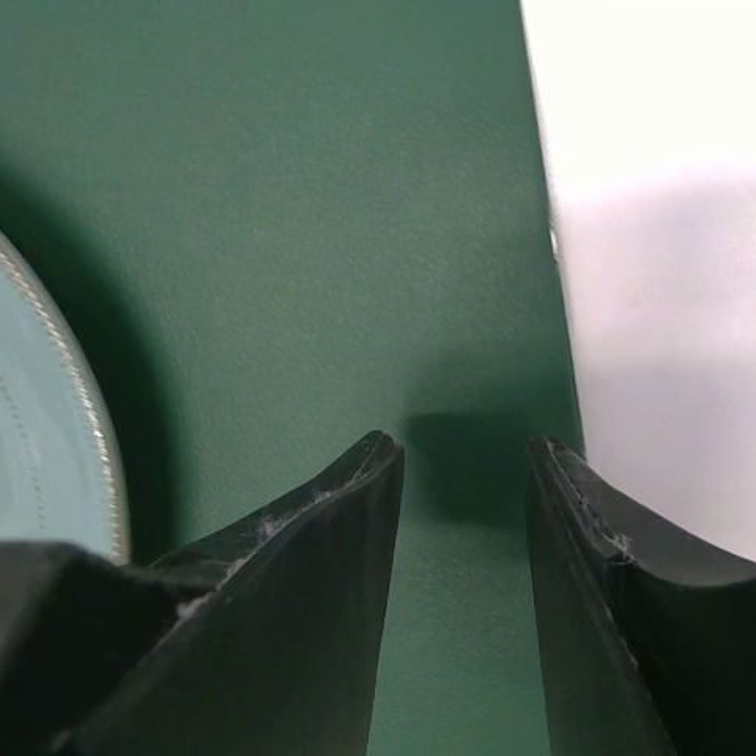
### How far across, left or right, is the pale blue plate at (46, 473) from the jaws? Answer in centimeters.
left by 11.7 cm

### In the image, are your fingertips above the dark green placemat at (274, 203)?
nope

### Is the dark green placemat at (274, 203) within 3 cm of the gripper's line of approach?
nope

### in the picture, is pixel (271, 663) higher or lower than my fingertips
lower

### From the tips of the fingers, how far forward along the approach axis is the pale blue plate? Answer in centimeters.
approx. 0.7 cm

